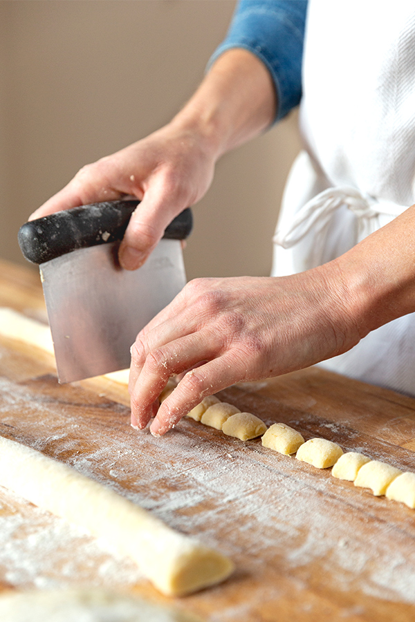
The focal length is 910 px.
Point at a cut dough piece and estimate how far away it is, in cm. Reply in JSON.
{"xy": [319, 453], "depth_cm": 51.0}
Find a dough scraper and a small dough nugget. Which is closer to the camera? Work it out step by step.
Dough scraper: at (99, 283), depth ≈ 59.2 cm
Small dough nugget: at (376, 476), depth ≈ 48.7 cm
Compare the depths: 48.7 < 59.2
Closer to the camera: small dough nugget
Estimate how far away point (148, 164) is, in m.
0.620
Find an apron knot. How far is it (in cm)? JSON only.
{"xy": [325, 212], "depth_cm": 65.0}
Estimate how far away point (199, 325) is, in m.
0.525
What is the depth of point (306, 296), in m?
0.523
